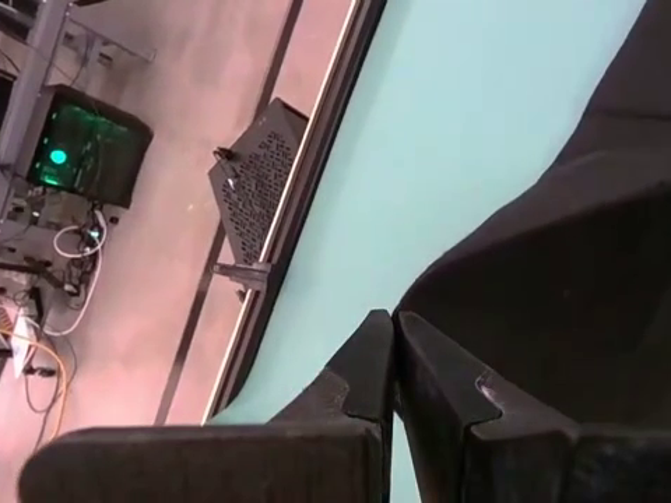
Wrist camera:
Depth difference? pixel (266, 396) vs. pixel (474, 221). Report lengths in cm. A rough figure will do.
=> Looks like 9 cm.
distance camera pixel (501, 396)
Report lengths in cm. A rough figure will do.
=> Maybe 6 cm.
please estimate depth for pixel (27, 394)
Report lengths in cm. A rough figure will do.
=> I'd say 274 cm.
How far does the camera sit from pixel (213, 250), in cm? A rough figure will do.
=> About 193 cm.
What's the 3D distance pixel (474, 221) to pixel (52, 292), in cm? A rough figure will do.
=> It comes to 292 cm.
